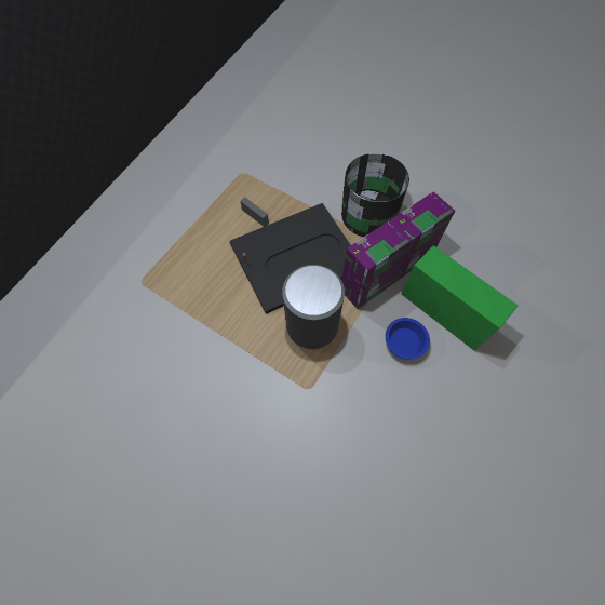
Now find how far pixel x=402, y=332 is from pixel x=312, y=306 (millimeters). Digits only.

168

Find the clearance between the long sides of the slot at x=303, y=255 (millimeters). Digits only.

42

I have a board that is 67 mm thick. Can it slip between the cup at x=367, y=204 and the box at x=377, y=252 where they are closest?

nope

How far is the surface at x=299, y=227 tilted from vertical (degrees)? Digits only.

90

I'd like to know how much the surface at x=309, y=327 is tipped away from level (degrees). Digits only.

90

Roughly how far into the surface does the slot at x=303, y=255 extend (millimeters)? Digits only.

4

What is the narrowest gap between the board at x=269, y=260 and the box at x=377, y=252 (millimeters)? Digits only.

5

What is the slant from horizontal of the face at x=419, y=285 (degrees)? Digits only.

90

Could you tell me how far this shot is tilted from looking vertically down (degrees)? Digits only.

26

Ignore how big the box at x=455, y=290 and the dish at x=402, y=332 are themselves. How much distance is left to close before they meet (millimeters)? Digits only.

26

